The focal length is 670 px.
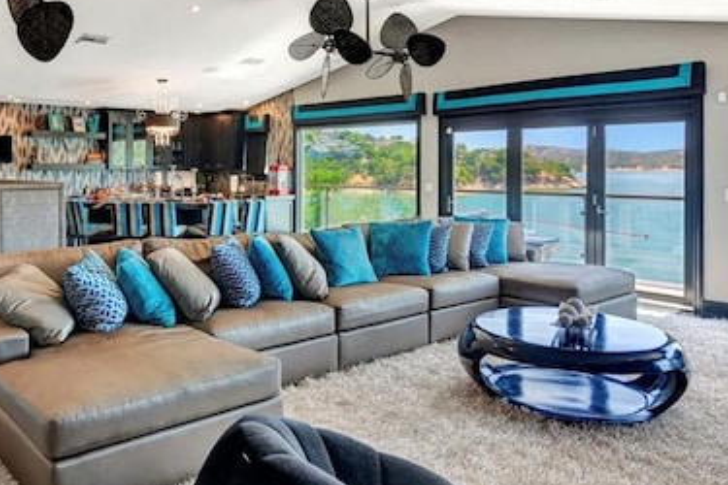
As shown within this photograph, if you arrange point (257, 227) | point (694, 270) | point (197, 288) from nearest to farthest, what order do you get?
point (197, 288)
point (694, 270)
point (257, 227)

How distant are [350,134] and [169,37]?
364 cm

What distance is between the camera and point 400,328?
495 cm

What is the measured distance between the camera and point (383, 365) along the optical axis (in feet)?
15.2

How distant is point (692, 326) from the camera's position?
21.2 feet

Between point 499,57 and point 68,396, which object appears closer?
point 68,396

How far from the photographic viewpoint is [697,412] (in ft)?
13.2

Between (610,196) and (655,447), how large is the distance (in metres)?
4.99

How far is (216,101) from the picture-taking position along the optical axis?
11.9 metres

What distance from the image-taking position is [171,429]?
8.90ft

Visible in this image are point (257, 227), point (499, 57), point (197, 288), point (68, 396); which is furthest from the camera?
point (257, 227)

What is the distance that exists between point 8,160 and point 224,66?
3581mm

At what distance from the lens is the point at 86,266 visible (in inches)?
139

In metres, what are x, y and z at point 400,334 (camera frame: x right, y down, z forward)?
(0.25, 0.68, 4.96)

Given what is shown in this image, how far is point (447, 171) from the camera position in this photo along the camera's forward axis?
9.46 meters

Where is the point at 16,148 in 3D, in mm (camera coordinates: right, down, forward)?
(-6051, -1647, 11012)

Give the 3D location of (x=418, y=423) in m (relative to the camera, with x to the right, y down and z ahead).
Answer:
(0.28, 0.97, 3.62)

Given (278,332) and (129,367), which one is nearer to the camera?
(129,367)

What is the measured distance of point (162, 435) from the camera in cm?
267

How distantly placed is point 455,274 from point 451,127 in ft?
13.2

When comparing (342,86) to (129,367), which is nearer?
(129,367)

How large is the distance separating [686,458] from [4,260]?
3.65 meters

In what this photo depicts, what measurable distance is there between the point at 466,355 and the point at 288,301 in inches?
48.1
